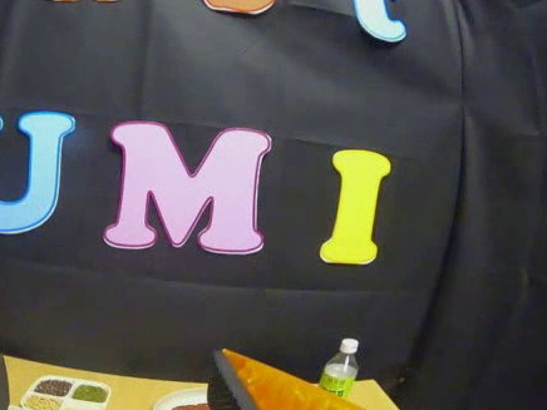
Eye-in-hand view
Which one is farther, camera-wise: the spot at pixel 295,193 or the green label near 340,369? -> It would be the spot at pixel 295,193.
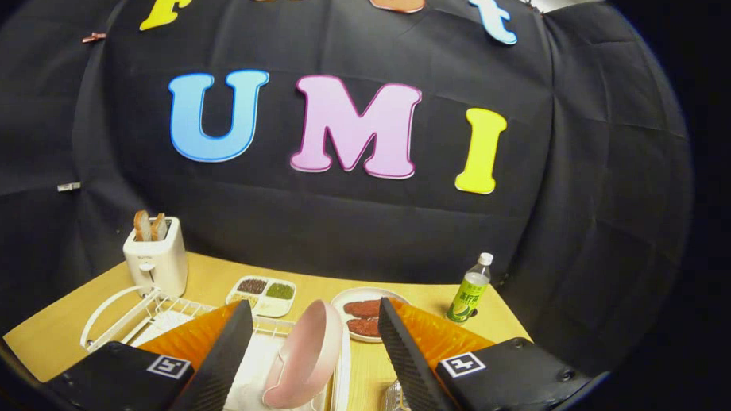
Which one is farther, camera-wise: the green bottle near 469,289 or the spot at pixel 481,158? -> It would be the spot at pixel 481,158.
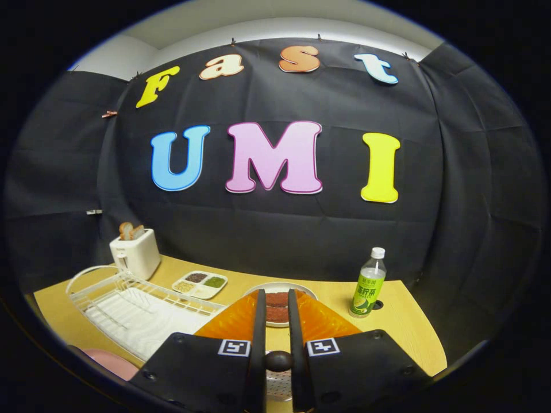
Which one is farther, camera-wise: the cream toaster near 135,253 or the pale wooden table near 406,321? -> It would be the cream toaster.
